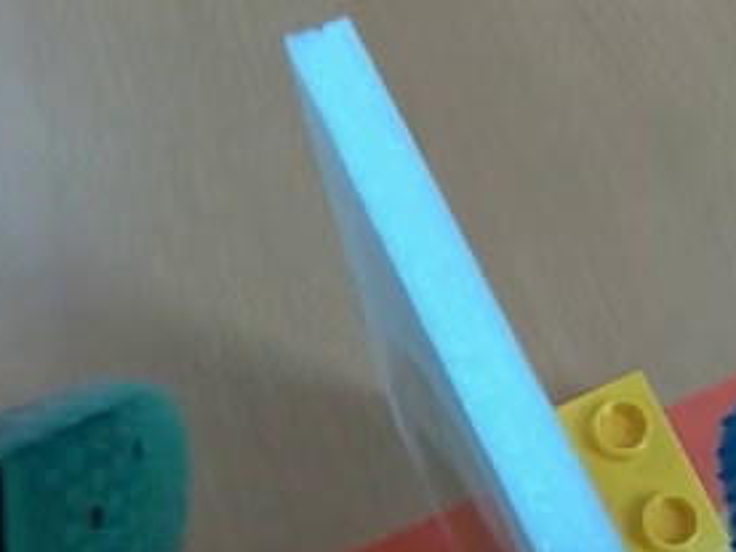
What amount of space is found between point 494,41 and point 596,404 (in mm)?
75

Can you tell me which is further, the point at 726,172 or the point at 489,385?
the point at 726,172

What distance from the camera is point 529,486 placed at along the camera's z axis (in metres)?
0.075

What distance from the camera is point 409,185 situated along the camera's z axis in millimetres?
85

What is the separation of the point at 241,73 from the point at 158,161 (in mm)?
23

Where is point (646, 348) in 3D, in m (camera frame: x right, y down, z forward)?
(0.049, 0.012, 0.179)

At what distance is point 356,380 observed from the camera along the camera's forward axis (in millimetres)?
186

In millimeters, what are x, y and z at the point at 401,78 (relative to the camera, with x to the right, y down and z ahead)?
(7, -37, 205)

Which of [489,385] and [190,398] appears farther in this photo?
[190,398]

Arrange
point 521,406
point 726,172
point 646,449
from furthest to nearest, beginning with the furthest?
point 726,172, point 646,449, point 521,406

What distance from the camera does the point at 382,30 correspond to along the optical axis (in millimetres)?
209

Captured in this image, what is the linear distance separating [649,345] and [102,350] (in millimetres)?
97

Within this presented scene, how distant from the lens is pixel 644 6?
0.202 metres

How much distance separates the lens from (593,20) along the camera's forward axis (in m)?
0.202

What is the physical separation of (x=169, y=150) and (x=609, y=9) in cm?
8.8

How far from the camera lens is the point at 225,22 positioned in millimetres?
215

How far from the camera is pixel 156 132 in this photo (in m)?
0.210

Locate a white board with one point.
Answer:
(457,377)
